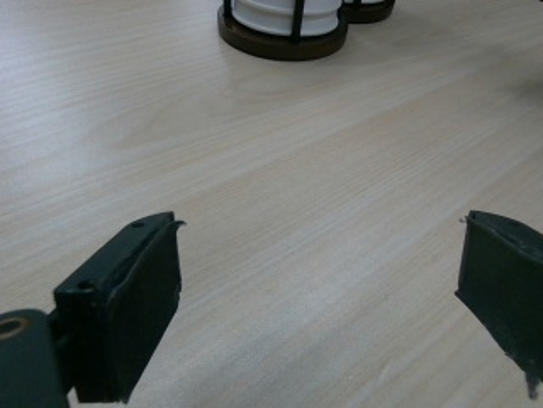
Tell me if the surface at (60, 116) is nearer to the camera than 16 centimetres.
no
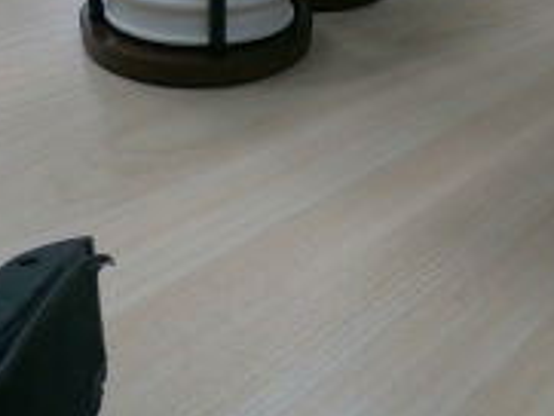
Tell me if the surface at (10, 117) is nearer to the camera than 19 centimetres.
no
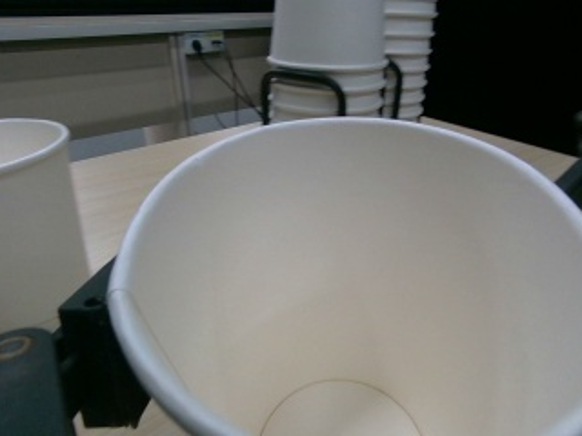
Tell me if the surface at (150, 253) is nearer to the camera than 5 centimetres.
no
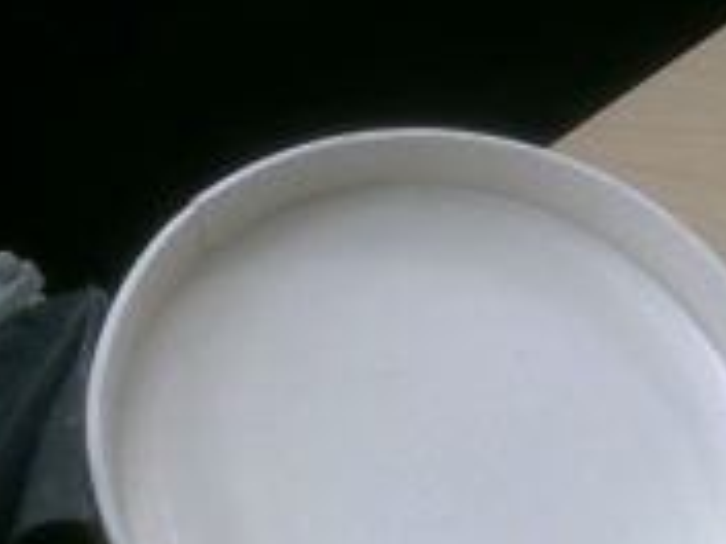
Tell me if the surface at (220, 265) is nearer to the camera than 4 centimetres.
no
